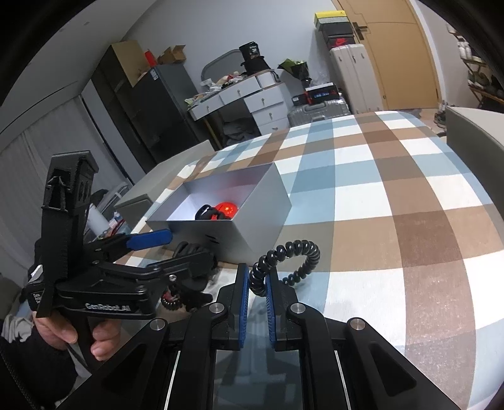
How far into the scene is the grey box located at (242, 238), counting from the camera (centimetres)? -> approximately 16.9 cm
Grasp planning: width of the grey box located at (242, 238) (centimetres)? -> approximately 14.6 cm
